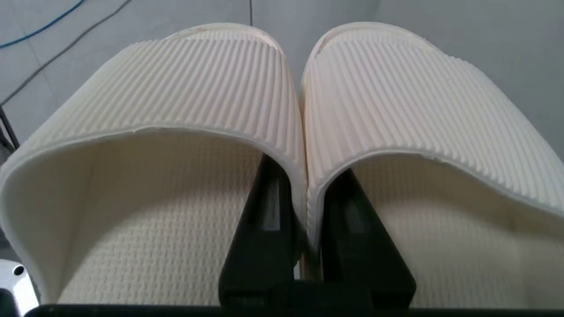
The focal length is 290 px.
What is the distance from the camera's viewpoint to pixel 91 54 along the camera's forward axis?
872 millimetres

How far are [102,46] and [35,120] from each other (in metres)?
0.291

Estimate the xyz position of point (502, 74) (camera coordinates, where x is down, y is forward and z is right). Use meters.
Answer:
(-0.122, 0.422, 0.327)

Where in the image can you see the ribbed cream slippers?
[203, 97]

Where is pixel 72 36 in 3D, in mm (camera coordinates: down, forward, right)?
(-376, 890, -650)

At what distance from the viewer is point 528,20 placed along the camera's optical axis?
1.230 ft

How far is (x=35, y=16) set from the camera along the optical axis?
0.908 m

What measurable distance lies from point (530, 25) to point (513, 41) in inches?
1.03

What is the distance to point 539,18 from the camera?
364mm

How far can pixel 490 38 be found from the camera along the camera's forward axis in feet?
1.382

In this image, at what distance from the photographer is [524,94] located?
15.92 inches

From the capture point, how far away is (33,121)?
0.780 meters

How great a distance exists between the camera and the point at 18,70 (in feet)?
2.714
